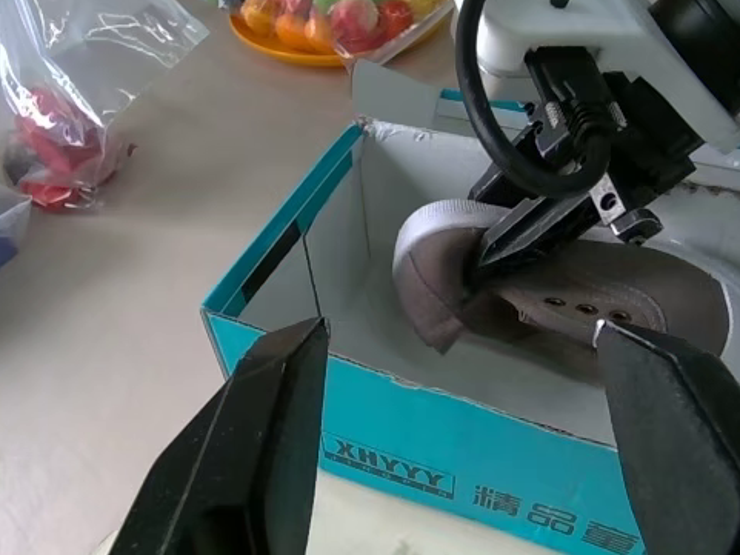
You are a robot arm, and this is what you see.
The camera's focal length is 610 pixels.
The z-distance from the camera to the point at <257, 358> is 3in.
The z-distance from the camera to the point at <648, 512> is 3in.
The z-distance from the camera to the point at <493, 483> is 8in.
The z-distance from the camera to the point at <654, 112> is 7in.
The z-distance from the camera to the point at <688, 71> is 7in.
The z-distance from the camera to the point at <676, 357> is 3in.
